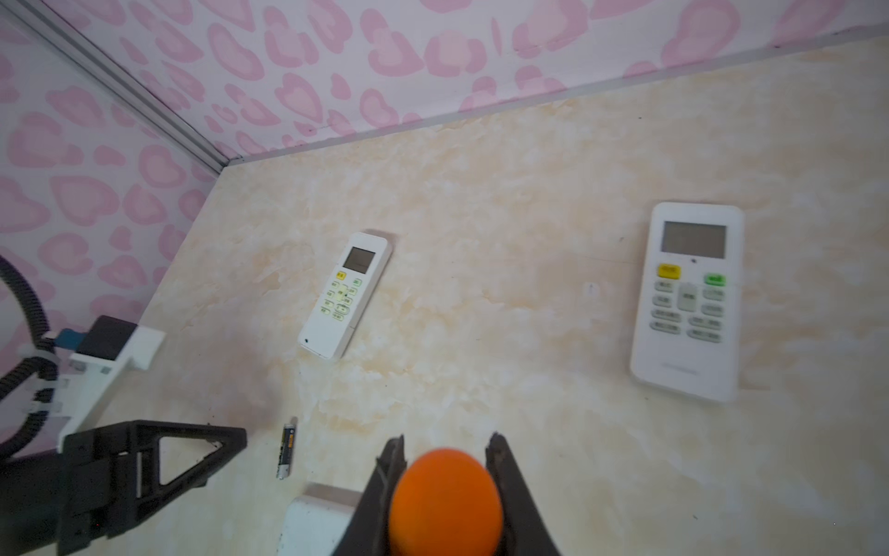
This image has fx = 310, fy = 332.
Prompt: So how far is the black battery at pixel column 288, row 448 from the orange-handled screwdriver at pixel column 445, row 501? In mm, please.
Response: around 284 mm

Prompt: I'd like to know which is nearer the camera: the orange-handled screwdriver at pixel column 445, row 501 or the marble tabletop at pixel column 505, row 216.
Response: the orange-handled screwdriver

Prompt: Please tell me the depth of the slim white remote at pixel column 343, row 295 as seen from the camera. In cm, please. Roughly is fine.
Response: around 33 cm

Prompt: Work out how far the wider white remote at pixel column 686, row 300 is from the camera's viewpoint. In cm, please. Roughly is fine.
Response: around 21 cm

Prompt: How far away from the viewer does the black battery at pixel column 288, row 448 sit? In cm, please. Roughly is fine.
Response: around 29 cm

